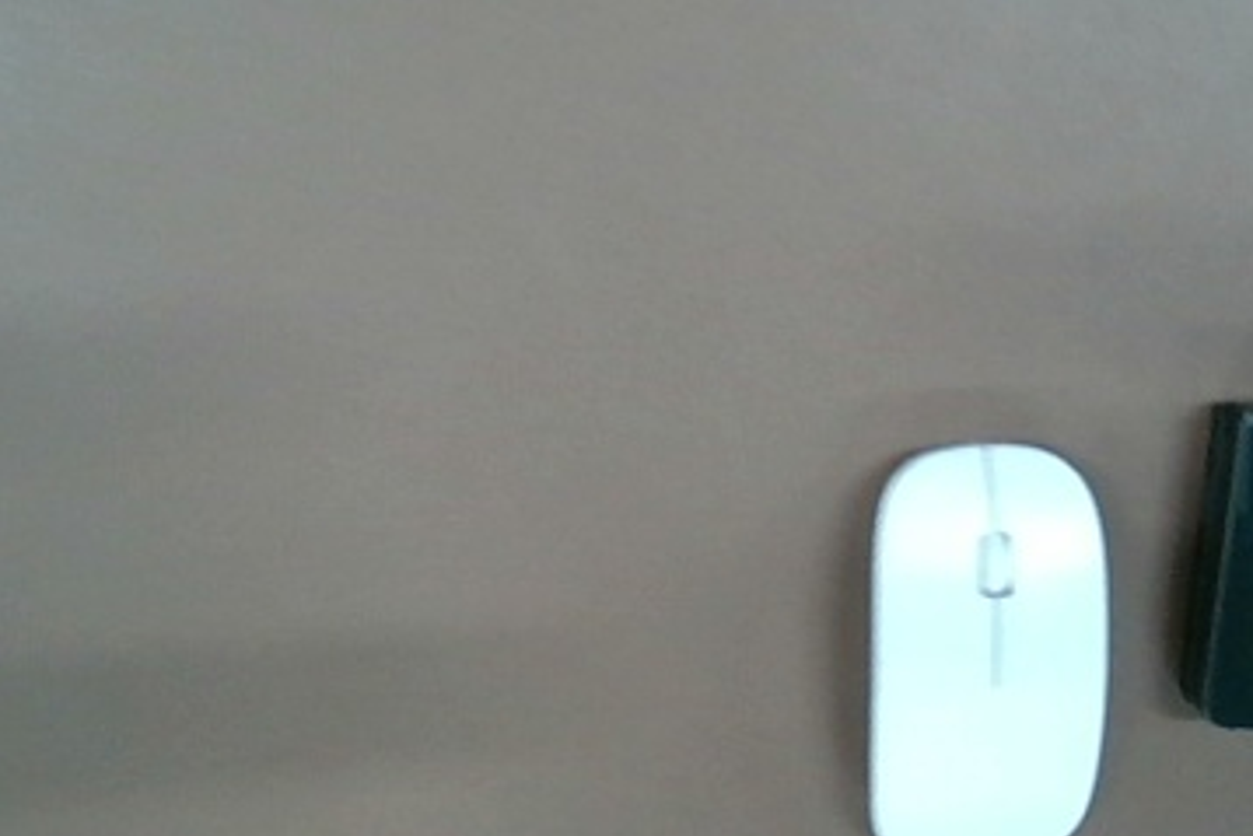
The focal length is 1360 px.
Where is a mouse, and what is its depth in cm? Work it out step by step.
Pixel: (988, 557)
Edges: (871, 654), (1109, 657)
Apparent size = √((1109 - 871)² + (657 - 654)²) = 238 px
True size ≈ 5.9 cm
Distance from the camera = focal length × true size / apparent size = 1360 × 5.9 / 238 = 33.7 cm
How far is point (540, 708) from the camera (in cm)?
34.6
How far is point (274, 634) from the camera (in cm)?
33.6
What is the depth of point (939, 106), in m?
0.32
